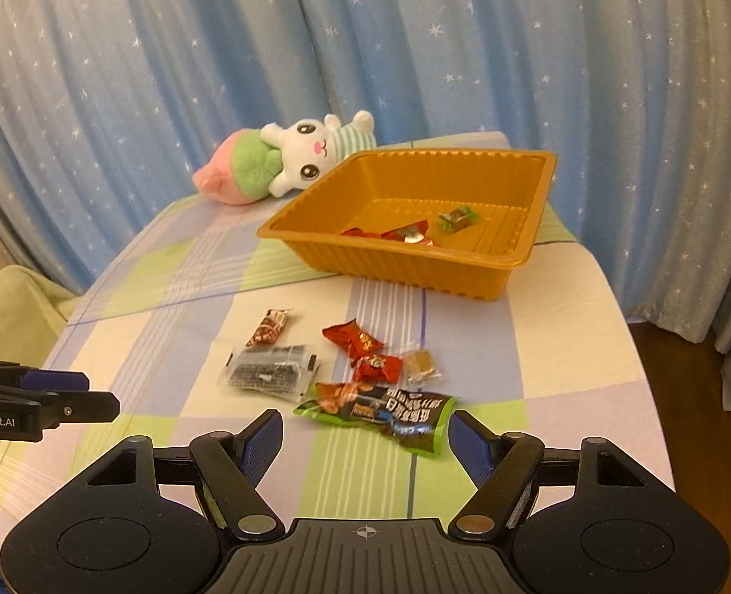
> distance camera the spot at (x=248, y=266)
about 47cm
> Quick one: depth of the spot at (x=143, y=190)?
about 91cm
> In this image, which is closer: the spot at (x=280, y=357) or the spot at (x=606, y=265)?
the spot at (x=280, y=357)
> Please report the distance between the lens and the spot at (x=503, y=222).
about 39cm
> how far is it the spot at (x=143, y=190) to the spot at (x=613, y=327)
about 111cm
> Estimate the camera's range to the spot at (x=613, y=327).
about 25cm
